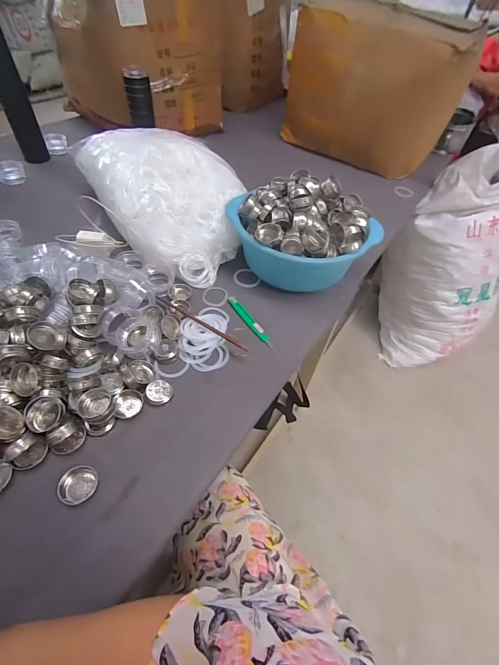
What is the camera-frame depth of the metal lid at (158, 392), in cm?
49.6
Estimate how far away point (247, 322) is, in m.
0.600
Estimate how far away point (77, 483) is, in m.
0.402
